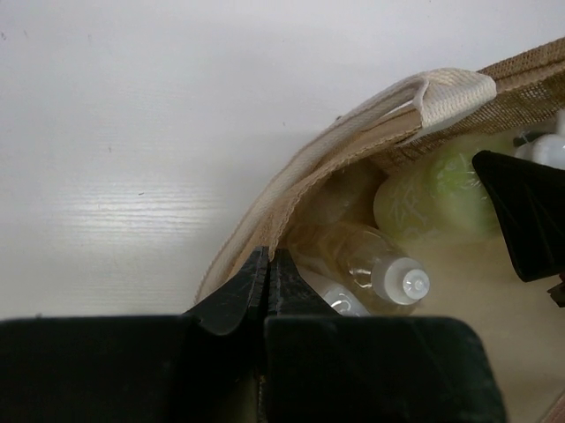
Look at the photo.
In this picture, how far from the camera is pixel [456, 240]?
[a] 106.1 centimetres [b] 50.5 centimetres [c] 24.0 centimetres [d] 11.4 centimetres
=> c
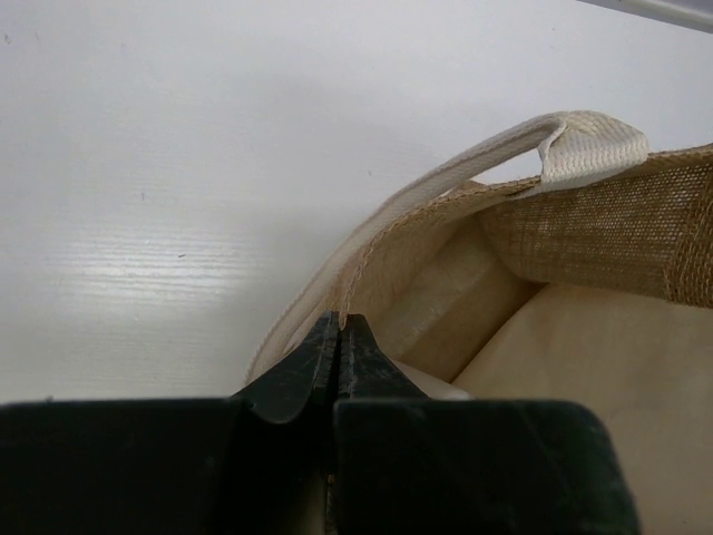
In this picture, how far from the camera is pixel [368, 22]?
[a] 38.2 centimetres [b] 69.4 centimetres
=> a
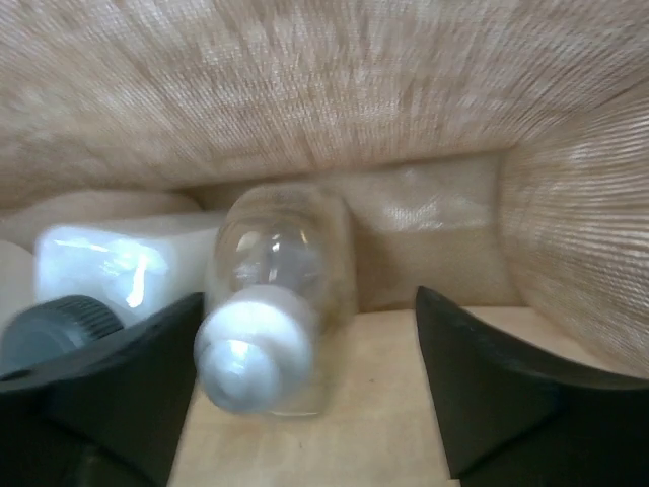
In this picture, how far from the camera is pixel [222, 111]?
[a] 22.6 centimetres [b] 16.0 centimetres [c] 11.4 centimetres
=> b
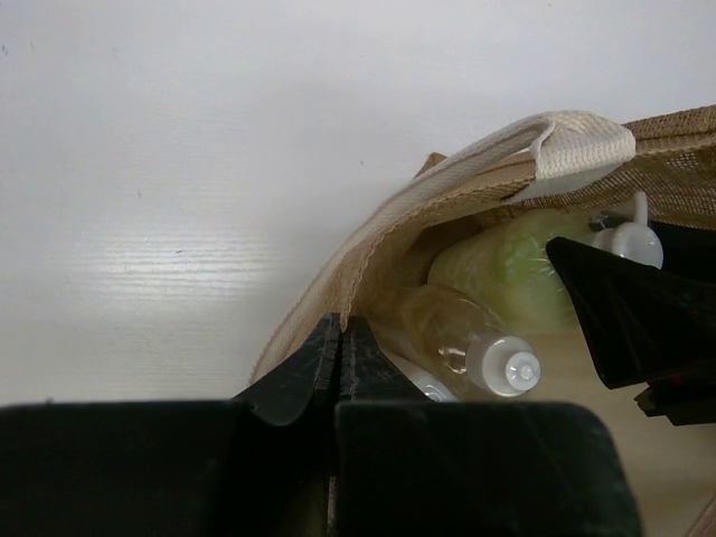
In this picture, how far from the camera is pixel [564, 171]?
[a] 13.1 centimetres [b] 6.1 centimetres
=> a
